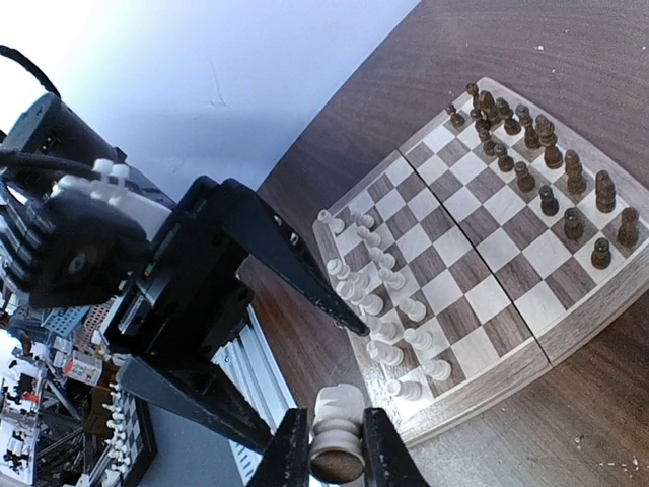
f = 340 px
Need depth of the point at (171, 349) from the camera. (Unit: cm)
16.4 centimetres.
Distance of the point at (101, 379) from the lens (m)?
0.681 metres.
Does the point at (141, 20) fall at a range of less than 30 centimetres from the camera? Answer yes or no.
No.
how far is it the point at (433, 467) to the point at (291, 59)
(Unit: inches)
26.7 inches.
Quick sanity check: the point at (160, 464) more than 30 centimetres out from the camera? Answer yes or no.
Yes.
